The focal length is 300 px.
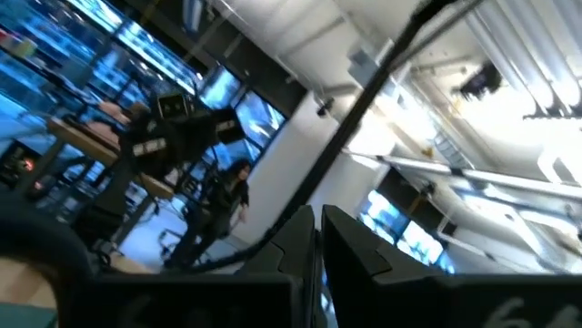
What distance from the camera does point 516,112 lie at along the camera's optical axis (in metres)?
2.29

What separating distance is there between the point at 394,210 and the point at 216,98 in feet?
11.11

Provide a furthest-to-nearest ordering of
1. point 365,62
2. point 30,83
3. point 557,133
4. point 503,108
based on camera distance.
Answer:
1. point 30,83
2. point 365,62
3. point 503,108
4. point 557,133

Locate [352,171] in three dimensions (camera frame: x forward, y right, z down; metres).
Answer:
(4.944, 0.994, 0.082)

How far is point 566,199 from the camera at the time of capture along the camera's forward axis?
2150 mm

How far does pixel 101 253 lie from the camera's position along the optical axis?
24.94 inches

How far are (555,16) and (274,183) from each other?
3903 millimetres

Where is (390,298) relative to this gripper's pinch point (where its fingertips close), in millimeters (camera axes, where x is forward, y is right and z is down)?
(-58, 7, 4)

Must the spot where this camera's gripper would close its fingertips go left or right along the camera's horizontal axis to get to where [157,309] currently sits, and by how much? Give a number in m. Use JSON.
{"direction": "left", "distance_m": 0.026}

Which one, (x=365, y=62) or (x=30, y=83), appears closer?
(x=365, y=62)

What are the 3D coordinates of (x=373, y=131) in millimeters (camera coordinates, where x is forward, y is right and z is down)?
(4003, 1090, -477)

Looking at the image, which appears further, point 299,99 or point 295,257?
point 299,99

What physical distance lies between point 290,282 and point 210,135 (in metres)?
0.45

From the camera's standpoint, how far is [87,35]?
12.830ft

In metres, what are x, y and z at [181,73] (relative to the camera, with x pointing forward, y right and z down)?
(4.318, -1.643, -1.374)

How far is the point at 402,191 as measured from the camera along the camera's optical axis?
495.0cm

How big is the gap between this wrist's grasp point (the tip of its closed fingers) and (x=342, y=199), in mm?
4902

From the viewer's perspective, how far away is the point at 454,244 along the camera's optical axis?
15.796ft

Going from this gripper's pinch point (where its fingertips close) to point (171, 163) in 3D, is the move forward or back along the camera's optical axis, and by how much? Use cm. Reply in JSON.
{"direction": "forward", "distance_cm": 32.4}

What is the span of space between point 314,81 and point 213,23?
175.0 cm

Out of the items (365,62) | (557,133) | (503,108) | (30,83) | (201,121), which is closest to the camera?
(201,121)

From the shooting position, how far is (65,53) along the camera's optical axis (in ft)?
12.63

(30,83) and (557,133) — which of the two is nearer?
(557,133)

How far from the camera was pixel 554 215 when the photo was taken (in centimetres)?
259.2

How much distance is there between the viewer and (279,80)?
15.550 ft

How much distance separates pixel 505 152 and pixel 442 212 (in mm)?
2489

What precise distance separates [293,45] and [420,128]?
2062 millimetres
